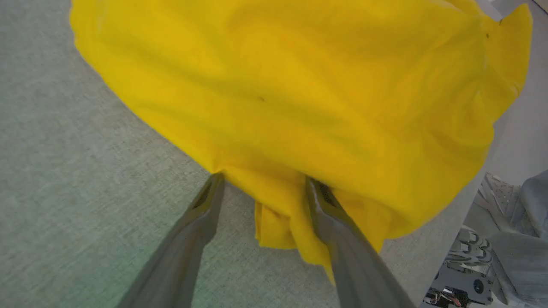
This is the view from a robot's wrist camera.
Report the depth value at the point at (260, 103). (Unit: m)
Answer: 0.081 metres or so.
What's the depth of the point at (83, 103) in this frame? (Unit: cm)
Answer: Depth: 10.1 centimetres.
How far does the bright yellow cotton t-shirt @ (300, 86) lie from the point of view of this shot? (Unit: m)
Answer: It's about 0.073 metres away.
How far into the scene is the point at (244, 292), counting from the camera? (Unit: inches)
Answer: Approximately 3.7 inches.
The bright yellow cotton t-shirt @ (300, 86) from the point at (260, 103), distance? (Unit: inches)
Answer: approx 0.7 inches
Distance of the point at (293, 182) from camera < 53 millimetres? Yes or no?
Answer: no
